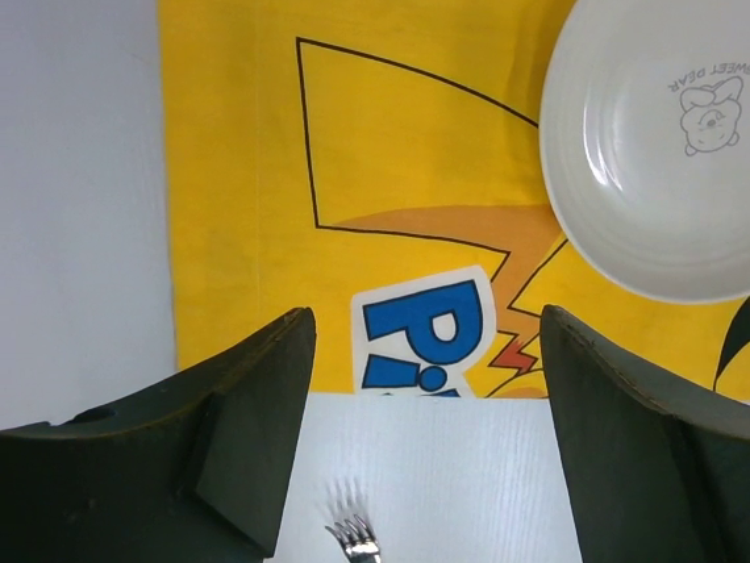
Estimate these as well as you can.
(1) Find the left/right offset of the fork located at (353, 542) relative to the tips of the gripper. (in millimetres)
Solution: left by 49
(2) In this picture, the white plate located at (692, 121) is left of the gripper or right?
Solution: right
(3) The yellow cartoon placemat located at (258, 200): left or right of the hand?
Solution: left
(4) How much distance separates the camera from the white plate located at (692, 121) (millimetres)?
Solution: 262
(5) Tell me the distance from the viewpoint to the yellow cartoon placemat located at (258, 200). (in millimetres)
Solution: 256
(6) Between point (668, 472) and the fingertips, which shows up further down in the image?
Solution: point (668, 472)
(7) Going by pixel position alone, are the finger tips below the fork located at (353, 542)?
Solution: no
